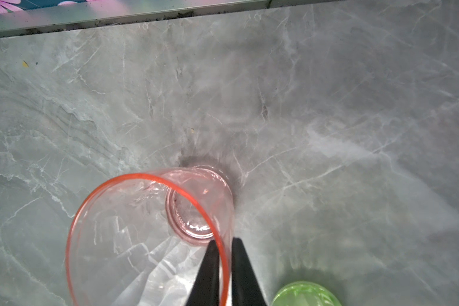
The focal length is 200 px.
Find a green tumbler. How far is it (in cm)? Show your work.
Location: (302, 300)
Edges: (273, 300), (337, 300)
Size in pixels = 337 - 273 = 64 px
True size ≈ 4.9 cm
Depth = focal length × true size / size in pixels = 200 × 4.9 / 64 = 15.3 cm
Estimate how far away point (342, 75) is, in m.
0.161
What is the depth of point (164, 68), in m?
0.190
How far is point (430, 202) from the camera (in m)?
0.148
